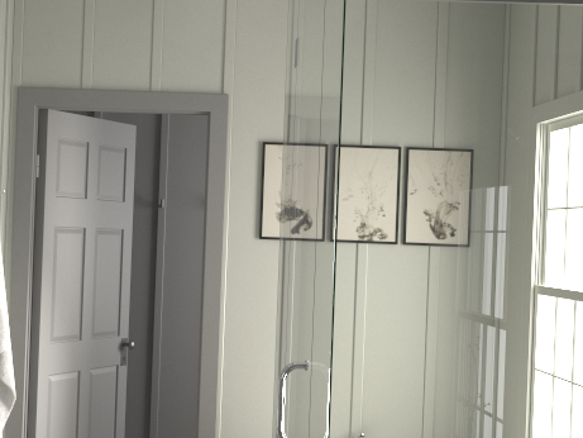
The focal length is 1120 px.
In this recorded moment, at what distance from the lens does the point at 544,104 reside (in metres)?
2.54

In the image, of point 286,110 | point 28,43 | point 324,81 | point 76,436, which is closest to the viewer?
point 324,81

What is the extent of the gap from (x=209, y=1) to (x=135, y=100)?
59 cm

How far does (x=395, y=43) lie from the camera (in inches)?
98.5

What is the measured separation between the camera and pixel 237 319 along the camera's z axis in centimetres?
534

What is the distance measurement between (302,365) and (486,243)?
60cm

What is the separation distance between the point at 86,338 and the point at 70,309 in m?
0.22

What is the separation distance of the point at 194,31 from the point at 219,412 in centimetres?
182

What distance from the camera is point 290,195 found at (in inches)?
134

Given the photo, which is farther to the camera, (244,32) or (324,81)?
(244,32)

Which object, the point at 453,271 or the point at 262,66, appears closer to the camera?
the point at 453,271

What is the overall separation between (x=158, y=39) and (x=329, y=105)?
9.22 ft

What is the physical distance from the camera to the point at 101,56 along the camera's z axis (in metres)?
5.28

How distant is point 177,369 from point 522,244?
4320 mm

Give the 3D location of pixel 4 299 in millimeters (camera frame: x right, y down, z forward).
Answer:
(-1149, 323, 4383)

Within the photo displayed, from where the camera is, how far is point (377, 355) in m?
2.49

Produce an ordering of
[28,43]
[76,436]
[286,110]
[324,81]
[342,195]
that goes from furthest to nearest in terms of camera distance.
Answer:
[76,436], [28,43], [286,110], [324,81], [342,195]

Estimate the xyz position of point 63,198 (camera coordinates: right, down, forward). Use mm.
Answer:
(-1118, -103, 5424)

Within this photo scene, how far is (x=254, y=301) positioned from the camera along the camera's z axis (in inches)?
210

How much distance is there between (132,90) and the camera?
5.29 metres

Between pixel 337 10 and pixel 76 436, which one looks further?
pixel 76 436

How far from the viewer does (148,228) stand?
659 cm

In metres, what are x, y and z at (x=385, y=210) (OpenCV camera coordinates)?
(0.20, -0.02, 2.50)
